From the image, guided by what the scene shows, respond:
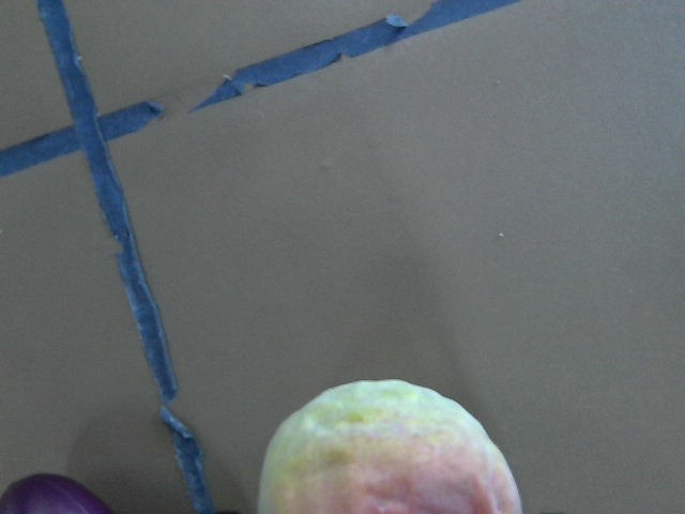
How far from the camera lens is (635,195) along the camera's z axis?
0.18 meters

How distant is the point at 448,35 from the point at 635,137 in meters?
0.08

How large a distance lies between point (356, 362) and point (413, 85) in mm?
107

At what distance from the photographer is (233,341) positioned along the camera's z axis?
7.29 inches

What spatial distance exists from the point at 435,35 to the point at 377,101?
3.4 centimetres

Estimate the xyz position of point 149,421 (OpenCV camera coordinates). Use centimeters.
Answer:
(-7.2, 6.2, 18.3)

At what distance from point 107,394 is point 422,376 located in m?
0.12

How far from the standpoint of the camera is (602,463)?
18.1 cm

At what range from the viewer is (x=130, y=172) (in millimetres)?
189

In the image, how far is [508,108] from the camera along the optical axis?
0.19 meters

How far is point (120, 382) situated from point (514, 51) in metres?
0.19

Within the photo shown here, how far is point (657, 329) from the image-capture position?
7.20 inches

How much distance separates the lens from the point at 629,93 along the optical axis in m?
0.19

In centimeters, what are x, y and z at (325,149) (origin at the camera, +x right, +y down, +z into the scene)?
(-0.7, -4.0, 18.8)

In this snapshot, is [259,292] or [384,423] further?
[259,292]

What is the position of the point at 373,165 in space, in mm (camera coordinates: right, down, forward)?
(11, -34, 188)

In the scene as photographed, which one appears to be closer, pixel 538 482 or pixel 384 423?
pixel 384 423

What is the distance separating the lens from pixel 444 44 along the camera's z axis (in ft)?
0.62

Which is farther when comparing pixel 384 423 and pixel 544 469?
pixel 544 469

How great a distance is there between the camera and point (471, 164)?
0.19 metres

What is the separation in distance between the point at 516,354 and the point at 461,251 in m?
0.04
